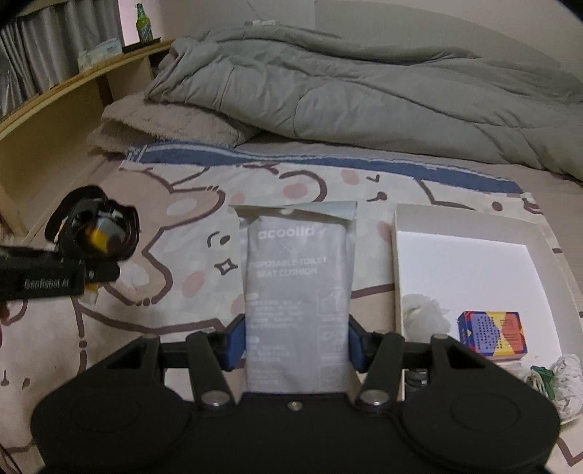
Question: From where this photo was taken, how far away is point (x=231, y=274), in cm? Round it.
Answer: approximately 37 cm

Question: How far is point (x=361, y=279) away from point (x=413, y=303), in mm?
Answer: approximately 86 mm

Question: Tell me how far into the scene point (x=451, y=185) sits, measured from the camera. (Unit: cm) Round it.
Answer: approximately 47 cm

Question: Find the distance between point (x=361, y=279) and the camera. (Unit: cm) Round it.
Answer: approximately 35 cm

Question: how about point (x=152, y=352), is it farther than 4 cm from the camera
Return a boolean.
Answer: true

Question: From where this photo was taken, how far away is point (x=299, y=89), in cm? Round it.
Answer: approximately 60 cm

